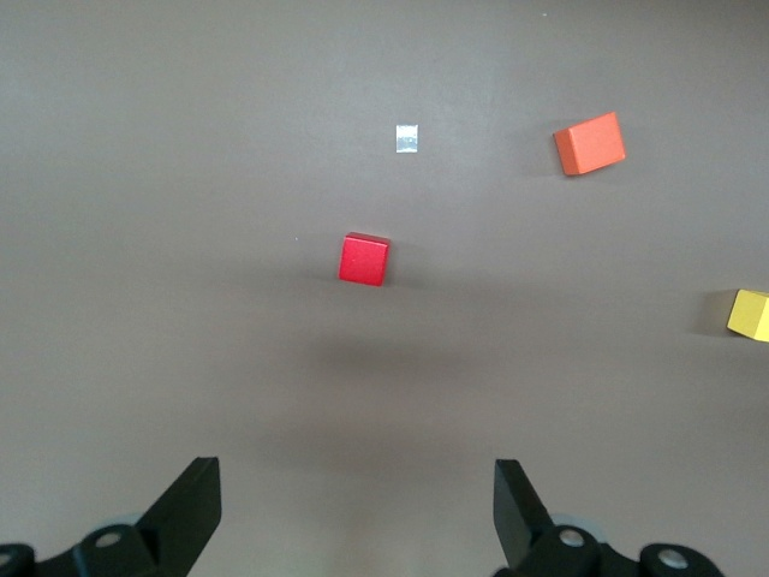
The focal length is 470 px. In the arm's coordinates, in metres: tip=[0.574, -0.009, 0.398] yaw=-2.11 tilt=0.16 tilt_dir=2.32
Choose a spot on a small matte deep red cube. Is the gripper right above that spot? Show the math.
Small matte deep red cube: pixel (364, 251)
Where the gripper would land: (394, 264)
Offset right in the image ≈ -0.031 m
Offset up in the image ≈ 0.022 m
Image right, in the arm's axes = (cos(yaw), sin(yaw)) = (cos(-2.11), sin(-2.11)) = (-0.513, -0.858)
Image up, in the arm's axes = (-sin(yaw), cos(yaw)) = (0.858, -0.513)
Move = offset right × image right + offset up × image up = -0.031 × (-0.513, -0.858) + 0.022 × (0.858, -0.513) = (0.035, 0.015) m
Target = tip + move = (0.574, -0.009) + (0.035, 0.015) = (0.609, 0.006) m
Length of the move = √(0.035² + 0.015²) = 0.038 m
Lined up (within 0.02 m)? 0.038 ≥ 0.02, so no
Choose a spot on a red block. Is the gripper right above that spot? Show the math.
Red block: pixel (591, 144)
Where the gripper would land: (394, 264)
Offset right in the image ≈ 0.202 m
Offset up in the image ≈ 0.130 m
Image right, in the arm's axes = (cos(yaw), sin(yaw)) = (cos(-2.11), sin(-2.11)) = (-0.513, -0.858)
Image up, in the arm's axes = (-sin(yaw), cos(yaw)) = (0.858, -0.513)
Move = offset right × image right + offset up × image up = 0.202 × (-0.513, -0.858) + 0.130 × (0.858, -0.513) = (0.008, -0.240) m
Target = tip + move = (0.574, -0.009) + (0.008, -0.240) = (0.582, -0.249) m
Length of the move = √(0.008² + (-0.240)²) = 0.240 m
Lined up (within 0.02 m)? 0.240 ≥ 0.02, so no
